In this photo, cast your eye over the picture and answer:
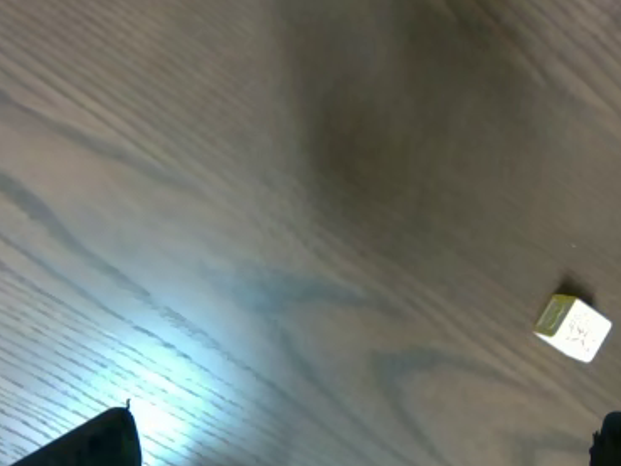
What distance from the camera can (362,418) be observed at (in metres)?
0.34

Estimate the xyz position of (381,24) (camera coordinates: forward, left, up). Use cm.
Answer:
(34.8, -4.6, 13.3)

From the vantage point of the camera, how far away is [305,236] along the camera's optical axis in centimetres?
34.1

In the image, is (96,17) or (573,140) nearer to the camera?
(96,17)

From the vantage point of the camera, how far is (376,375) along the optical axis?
0.34 m

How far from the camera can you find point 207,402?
0.33 metres

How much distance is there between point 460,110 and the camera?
35.1cm

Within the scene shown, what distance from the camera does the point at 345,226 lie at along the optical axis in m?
0.34

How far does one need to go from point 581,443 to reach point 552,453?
0.02 m

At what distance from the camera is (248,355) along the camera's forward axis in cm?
33.6

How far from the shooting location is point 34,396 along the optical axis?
32.6 cm

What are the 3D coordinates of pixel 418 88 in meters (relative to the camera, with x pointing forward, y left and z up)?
(0.349, -0.070, 0.093)

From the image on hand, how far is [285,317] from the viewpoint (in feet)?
1.11

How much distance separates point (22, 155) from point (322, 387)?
22.1 centimetres

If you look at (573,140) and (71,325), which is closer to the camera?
(71,325)

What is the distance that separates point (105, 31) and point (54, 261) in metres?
0.14

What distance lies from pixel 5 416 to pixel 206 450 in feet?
0.37

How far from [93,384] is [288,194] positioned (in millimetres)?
159

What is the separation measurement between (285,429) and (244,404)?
0.097 feet

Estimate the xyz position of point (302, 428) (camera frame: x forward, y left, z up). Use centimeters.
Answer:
(33.7, 0.5, -12.1)
